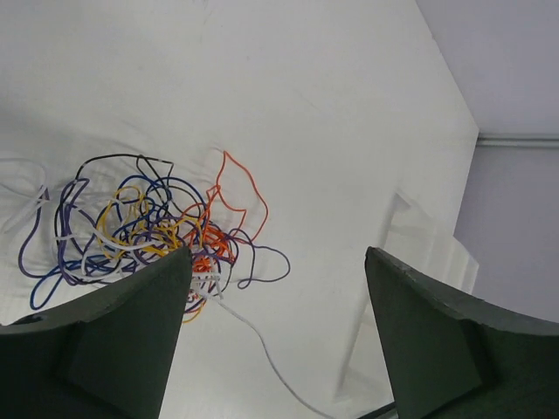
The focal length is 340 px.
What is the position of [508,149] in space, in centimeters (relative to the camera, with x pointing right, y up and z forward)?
(59.4, 17.1, 88.7)

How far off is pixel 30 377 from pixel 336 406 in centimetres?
59.7

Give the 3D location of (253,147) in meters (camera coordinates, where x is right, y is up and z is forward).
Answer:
(-0.027, 0.067, 0.338)

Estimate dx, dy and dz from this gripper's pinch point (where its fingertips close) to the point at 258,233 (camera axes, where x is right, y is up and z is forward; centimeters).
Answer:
(-2.3, -0.2, 21.2)

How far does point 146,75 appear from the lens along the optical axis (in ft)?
0.820

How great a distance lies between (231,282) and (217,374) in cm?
9.9

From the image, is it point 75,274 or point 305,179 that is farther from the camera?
point 305,179

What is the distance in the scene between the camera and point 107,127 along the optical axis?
237 mm

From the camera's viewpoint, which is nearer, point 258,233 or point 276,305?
point 258,233

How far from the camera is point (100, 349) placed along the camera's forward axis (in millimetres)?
74

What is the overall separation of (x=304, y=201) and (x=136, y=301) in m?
0.326

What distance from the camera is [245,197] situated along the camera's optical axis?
0.341 m

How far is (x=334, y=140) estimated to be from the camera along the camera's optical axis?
0.434 meters

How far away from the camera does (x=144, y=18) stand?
243 mm

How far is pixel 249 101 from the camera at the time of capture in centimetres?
32.4

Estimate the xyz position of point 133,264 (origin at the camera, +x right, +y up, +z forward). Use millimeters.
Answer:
(-115, -38, 264)

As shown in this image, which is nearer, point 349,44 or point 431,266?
point 349,44

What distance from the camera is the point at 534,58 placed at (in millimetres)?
593

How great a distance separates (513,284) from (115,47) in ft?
3.070

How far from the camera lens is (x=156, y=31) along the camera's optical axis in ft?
0.821

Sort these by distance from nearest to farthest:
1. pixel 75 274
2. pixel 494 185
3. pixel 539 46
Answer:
pixel 75 274 < pixel 539 46 < pixel 494 185

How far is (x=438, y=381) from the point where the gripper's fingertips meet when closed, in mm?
82

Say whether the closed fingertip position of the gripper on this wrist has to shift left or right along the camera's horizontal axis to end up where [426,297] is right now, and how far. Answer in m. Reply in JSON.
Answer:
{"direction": "right", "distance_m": 0.040}

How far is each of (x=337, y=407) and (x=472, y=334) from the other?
581 mm

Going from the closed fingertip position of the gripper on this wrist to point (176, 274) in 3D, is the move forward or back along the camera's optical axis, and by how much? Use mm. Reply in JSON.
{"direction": "back", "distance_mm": 22}

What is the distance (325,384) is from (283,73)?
1.457 feet

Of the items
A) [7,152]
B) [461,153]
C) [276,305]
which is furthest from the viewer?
[461,153]
